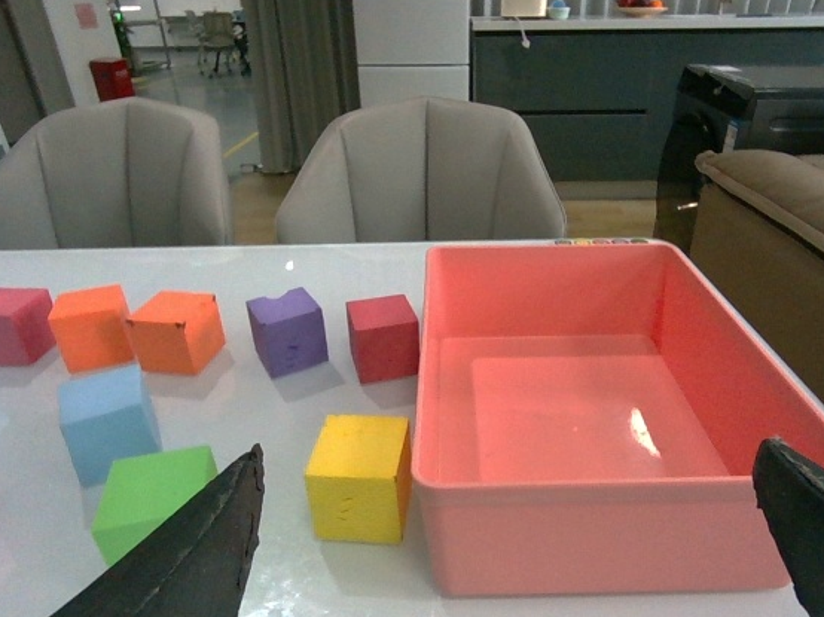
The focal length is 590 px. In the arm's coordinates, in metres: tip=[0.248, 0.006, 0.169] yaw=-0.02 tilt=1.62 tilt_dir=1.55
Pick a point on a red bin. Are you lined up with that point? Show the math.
Red bin: at (615, 550)
Spot straight below the gripper: below the picture
Error right in the picture: about 0.088 m
Error up in the picture: about 0.164 m
Picture right, in the arm's axes = (cos(yaw), sin(yaw)) = (cos(-0.02), sin(-0.02)) = (1.000, -0.020)
Picture up, in the arm's axes = (-sin(yaw), cos(yaw)) = (0.020, 1.000)
Move = error right * picture right + error up * picture up = 0.088 * (1.000, -0.020) + 0.164 * (0.020, 1.000) = (0.091, 0.162) m
Goal = tip + move = (0.248, 0.006) + (0.091, 0.162) = (0.339, 0.168) m
Distance to move = sqrt(0.091^2 + 0.162^2) = 0.186 m
Lined up (within 0.02 m)? 0.186 >= 0.02, so no
